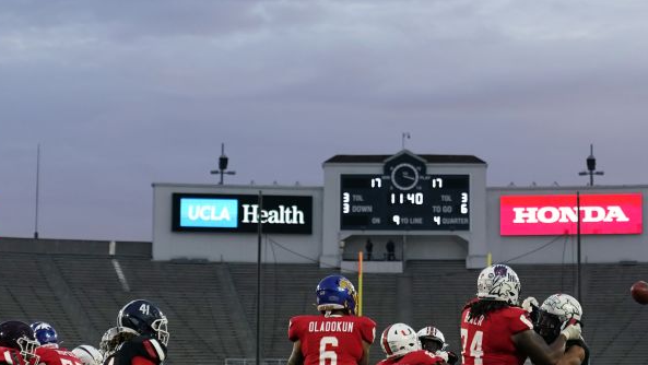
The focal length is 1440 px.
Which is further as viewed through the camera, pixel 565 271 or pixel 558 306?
pixel 565 271

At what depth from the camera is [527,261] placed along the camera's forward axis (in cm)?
7512

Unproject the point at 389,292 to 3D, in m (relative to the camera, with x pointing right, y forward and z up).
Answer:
(3.35, 73.38, -5.62)

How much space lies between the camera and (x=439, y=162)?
7695 centimetres

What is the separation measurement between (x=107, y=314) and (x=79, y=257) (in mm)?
7898

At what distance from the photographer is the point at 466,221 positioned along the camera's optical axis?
247ft

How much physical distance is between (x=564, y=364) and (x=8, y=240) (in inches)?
2644

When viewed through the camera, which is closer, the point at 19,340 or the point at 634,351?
the point at 19,340

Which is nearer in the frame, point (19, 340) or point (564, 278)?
point (19, 340)

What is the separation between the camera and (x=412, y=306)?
2821 inches

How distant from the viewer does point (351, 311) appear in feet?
47.5

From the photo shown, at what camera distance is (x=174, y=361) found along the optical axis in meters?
65.4

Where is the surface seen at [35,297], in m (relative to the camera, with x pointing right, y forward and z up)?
(-14.21, 71.31, -5.69)

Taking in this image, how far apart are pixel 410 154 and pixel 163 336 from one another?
62253mm

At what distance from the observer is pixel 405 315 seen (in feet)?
231

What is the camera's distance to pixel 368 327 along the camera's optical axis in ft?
46.6

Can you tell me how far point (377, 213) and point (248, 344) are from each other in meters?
11.0

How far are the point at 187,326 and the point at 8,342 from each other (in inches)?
2233

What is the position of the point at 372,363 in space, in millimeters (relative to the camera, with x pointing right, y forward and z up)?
(2152, 64166, -8093)

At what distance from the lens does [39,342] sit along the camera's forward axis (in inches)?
673

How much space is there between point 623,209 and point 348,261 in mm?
14847
